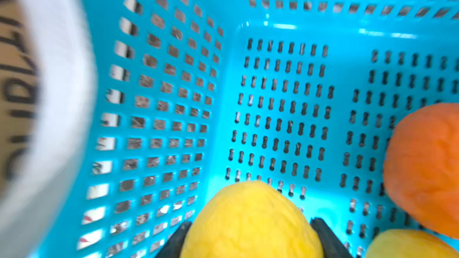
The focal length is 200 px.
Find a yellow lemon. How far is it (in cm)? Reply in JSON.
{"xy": [252, 250], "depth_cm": 6.6}
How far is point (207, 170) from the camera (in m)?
0.164
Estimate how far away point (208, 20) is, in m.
0.143
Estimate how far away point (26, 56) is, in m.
0.120
